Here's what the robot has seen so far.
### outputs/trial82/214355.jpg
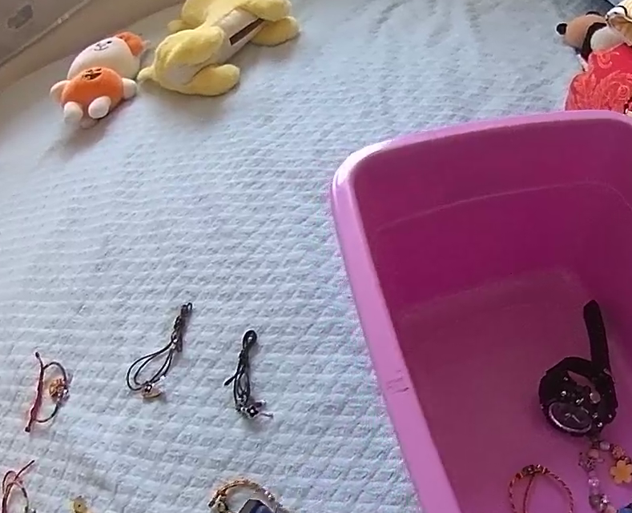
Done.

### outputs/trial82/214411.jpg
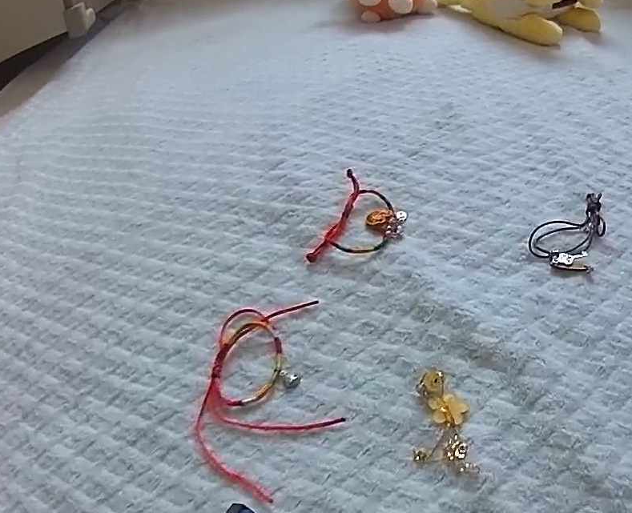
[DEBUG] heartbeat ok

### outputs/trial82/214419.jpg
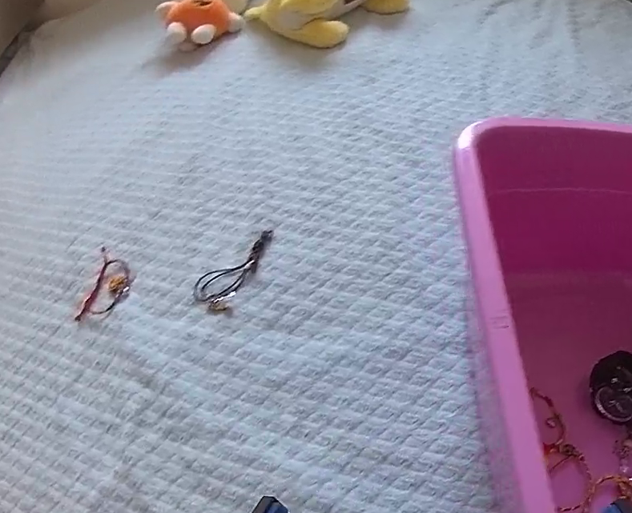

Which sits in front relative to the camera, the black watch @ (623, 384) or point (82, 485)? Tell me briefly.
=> The black watch @ (623, 384) sits closer.
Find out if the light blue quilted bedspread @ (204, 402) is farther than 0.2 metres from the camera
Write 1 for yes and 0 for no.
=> 1
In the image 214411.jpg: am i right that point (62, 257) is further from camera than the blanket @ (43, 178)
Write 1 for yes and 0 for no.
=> 0
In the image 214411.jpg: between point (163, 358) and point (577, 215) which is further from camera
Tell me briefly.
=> Point (577, 215), by depth.
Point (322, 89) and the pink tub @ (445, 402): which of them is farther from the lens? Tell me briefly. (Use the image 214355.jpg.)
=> point (322, 89)
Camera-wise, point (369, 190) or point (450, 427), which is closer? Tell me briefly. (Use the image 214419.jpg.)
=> Point (450, 427) sits closer.
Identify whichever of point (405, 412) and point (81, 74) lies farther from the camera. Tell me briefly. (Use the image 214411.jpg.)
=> Point (81, 74) is the farther one.
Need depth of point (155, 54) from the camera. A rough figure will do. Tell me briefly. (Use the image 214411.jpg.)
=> Roughly 0.69 metres from the viewpoint.
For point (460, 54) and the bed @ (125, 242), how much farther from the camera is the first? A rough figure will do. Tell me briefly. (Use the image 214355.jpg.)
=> Point (460, 54) sits 0.12 metres further back.
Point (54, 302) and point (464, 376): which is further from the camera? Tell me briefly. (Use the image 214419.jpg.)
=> Point (54, 302) is further away.
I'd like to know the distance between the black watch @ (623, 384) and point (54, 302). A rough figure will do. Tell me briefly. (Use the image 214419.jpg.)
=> ~0.61 metres
